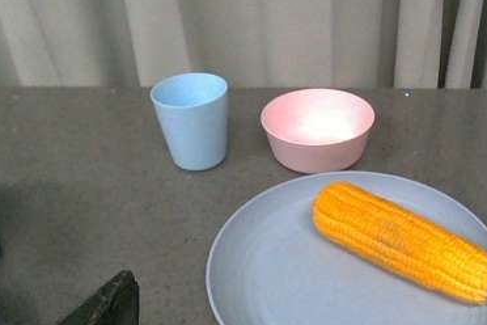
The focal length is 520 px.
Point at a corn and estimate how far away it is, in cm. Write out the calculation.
Location: (380, 231)
Edge pixels: (391, 270), (419, 215)
Span in pixels = sqrt((419 - 391)^2 + (270 - 215)^2) = 62 px
Actual span: about 4.7 cm
Depth = focal length * actual span / span in pixels = 520 * 4.7 / 62 = 39.4 cm
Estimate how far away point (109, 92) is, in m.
0.728
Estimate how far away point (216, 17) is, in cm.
69.5
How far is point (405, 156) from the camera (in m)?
0.575
